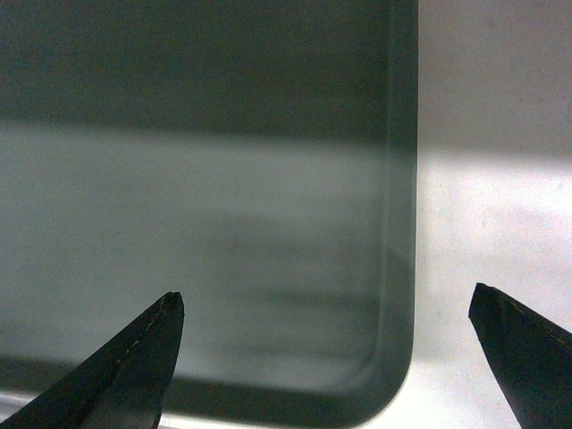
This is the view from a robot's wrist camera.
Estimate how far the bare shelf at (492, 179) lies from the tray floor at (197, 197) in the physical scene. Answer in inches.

The estimated distance from the bare shelf at (492, 179) to the tray floor at (197, 197) is 5.1 in.

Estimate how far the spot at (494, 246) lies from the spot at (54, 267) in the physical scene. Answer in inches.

The estimated distance from the spot at (494, 246) to the spot at (54, 267) is 7.8 in.

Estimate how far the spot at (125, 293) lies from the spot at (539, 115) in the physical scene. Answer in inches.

The estimated distance from the spot at (125, 293) to the spot at (539, 115) is 7.8 in.

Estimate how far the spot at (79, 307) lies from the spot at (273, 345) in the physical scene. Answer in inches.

The estimated distance from the spot at (79, 307) to the spot at (273, 345) is 3.6 in.

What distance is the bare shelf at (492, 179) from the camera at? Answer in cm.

The bare shelf at (492, 179) is at a depth of 15.6 cm.

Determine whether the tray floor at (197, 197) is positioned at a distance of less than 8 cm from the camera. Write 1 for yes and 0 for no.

0

